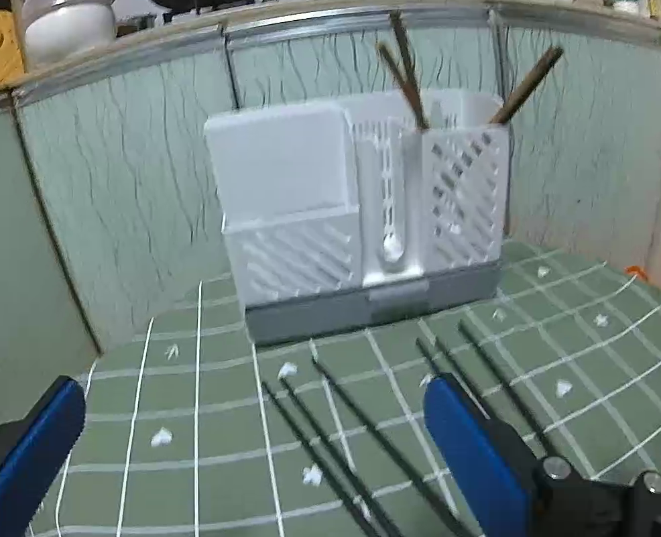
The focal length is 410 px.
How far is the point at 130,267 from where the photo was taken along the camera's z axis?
0.766 m

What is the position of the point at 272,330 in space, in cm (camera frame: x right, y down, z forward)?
(-4.7, 5.1, 33.4)

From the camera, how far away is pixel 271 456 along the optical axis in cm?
24.4

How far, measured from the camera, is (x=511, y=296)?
0.378 metres

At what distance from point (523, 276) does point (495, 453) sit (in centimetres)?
37.4

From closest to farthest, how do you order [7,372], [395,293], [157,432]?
[157,432] → [395,293] → [7,372]

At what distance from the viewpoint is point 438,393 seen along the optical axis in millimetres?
109

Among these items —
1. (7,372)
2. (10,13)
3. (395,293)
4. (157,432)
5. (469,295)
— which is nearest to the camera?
(157,432)

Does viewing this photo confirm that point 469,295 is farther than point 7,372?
No

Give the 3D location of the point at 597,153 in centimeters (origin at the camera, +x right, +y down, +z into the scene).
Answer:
(52.5, -21.1, 65.1)

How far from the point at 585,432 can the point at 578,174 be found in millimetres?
601

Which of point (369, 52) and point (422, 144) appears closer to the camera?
point (422, 144)

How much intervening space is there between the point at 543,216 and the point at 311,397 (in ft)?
2.054

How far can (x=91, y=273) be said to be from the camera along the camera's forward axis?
0.772 m

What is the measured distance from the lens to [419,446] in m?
0.243

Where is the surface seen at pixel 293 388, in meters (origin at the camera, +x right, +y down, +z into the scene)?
(-0.026, 0.089, 0.297)

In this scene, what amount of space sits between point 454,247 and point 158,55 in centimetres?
55.8

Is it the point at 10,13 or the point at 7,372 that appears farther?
the point at 10,13

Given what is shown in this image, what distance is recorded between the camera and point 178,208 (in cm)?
70.9

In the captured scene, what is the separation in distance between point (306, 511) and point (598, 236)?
31.75 inches

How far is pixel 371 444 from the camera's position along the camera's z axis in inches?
9.76

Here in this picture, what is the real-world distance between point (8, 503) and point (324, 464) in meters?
0.206

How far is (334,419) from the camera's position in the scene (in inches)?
10.58
